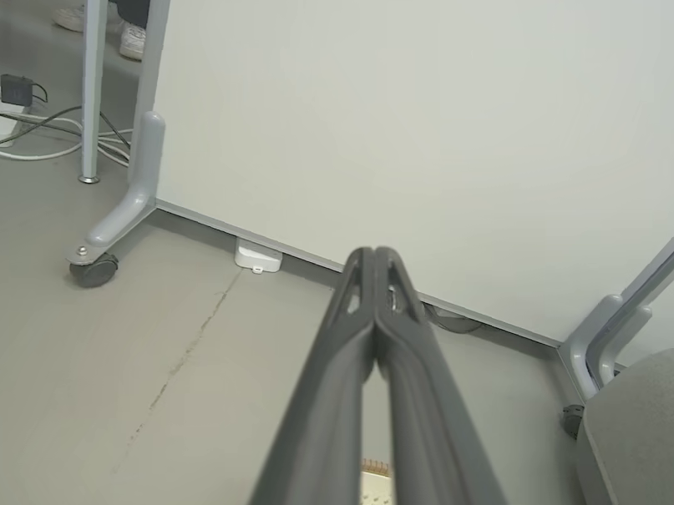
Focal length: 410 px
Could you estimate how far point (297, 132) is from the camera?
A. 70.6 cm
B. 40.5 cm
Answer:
A.
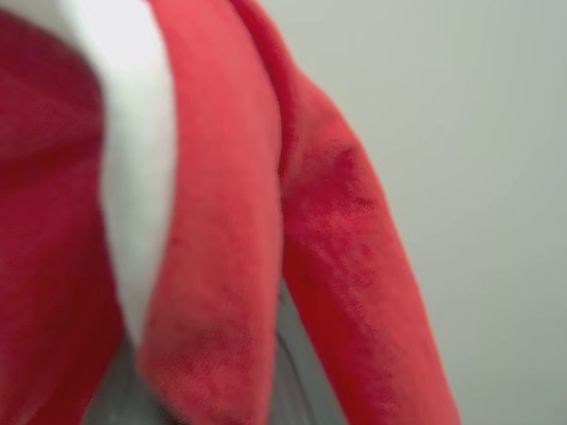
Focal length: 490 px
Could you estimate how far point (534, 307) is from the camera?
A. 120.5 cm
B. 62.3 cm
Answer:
B.
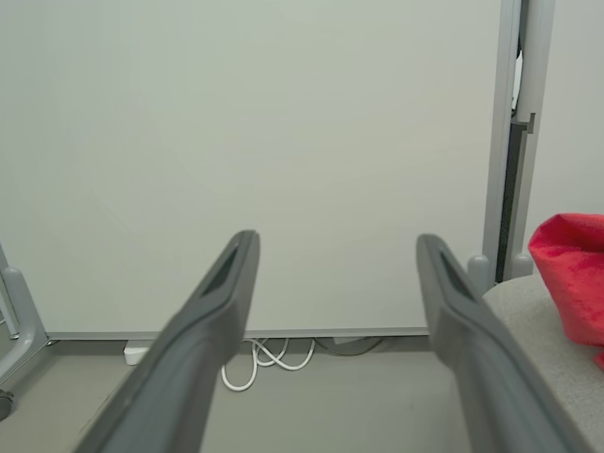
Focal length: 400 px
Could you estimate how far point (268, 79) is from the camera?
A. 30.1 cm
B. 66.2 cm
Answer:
B.
